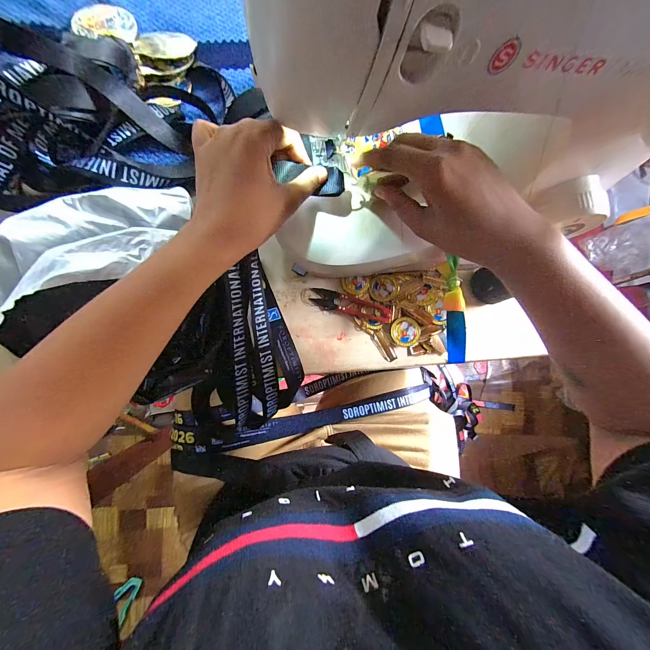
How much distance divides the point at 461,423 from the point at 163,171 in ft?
3.19

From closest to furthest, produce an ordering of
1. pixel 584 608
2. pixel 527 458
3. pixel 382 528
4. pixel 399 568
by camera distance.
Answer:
pixel 584 608
pixel 399 568
pixel 382 528
pixel 527 458

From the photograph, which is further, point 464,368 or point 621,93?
point 464,368

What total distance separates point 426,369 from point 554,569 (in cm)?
81.2

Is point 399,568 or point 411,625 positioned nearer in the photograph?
point 411,625

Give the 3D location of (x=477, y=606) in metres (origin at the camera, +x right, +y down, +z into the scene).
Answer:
(0.079, 0.147, 0.144)

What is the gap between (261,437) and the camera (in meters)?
0.42

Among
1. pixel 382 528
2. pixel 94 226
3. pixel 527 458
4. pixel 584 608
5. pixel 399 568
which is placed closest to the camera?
pixel 584 608

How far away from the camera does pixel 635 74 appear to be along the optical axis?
17.6 centimetres

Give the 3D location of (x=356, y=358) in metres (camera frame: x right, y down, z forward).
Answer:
(0.040, 0.043, 0.352)

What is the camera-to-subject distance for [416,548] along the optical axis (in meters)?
0.18

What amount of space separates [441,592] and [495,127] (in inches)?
14.16

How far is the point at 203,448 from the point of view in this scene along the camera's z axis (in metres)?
0.41

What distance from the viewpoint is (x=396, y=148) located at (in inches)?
8.22

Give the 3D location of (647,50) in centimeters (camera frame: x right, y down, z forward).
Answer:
(19.6, -16.7, 16.8)

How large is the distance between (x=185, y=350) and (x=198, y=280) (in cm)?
12.4

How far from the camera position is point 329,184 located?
26.7 centimetres

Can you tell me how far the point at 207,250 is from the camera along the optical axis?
21.0 cm

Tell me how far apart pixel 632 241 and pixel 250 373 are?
161.0 centimetres

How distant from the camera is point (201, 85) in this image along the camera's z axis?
37.0 centimetres

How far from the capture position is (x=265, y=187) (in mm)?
209

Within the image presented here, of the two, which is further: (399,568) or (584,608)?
(399,568)

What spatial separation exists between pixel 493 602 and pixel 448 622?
0.03m
